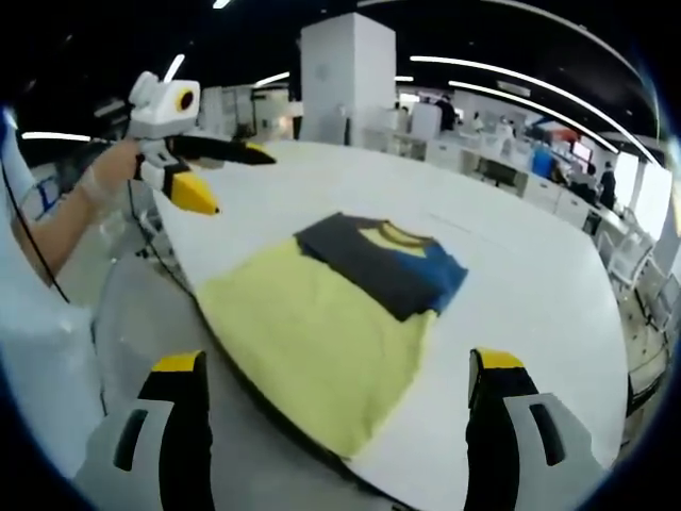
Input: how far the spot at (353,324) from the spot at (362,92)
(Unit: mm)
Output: 3048 millimetres
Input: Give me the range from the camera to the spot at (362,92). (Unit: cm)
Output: 237.4 centimetres
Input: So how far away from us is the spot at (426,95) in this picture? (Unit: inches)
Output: 153.2 inches
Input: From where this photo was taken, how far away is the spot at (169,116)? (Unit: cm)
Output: 14.6 centimetres
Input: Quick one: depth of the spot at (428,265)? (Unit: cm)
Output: 40.8 centimetres
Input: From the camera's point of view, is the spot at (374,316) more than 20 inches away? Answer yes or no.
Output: no
